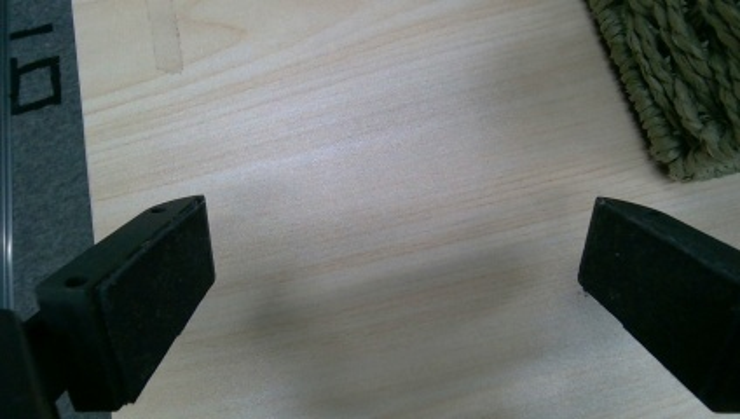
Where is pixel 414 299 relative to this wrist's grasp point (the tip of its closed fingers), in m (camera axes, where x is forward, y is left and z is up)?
(0.002, -0.003, -0.025)

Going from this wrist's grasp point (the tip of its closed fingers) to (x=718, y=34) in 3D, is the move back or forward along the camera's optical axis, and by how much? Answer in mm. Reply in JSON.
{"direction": "back", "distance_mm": 22}

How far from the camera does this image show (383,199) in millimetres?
120

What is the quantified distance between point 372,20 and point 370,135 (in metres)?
0.043

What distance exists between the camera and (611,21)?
119 mm

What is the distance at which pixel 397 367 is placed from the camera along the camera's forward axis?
0.110 meters

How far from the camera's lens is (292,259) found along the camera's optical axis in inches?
4.60

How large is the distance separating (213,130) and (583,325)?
0.131 m

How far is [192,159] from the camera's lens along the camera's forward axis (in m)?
0.124

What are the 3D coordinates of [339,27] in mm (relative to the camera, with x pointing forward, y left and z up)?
(133, 11, 64)

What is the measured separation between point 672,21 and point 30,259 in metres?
1.046

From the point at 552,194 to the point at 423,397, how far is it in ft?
0.238

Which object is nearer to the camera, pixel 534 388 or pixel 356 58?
pixel 534 388

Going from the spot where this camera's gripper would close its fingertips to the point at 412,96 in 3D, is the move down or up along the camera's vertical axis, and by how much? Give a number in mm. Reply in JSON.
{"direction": "up", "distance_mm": 40}

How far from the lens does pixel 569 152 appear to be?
12.1 cm

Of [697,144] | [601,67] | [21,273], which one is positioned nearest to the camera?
[697,144]

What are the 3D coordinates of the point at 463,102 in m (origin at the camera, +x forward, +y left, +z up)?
(0.126, -0.031, 0.036)

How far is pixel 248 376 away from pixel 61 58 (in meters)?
1.097

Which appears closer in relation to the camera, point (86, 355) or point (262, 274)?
point (86, 355)

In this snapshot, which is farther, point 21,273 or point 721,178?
point 21,273

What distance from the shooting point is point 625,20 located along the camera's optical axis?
11.3cm

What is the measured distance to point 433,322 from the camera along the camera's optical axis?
11.2cm

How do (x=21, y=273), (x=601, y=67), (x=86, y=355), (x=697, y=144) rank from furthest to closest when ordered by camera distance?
(x=21, y=273)
(x=601, y=67)
(x=697, y=144)
(x=86, y=355)

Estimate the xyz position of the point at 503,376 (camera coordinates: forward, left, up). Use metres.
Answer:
(0.108, -0.038, -0.048)

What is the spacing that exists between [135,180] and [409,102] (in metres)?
0.094

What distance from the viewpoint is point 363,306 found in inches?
4.46

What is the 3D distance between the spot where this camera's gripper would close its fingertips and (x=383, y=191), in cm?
1.3
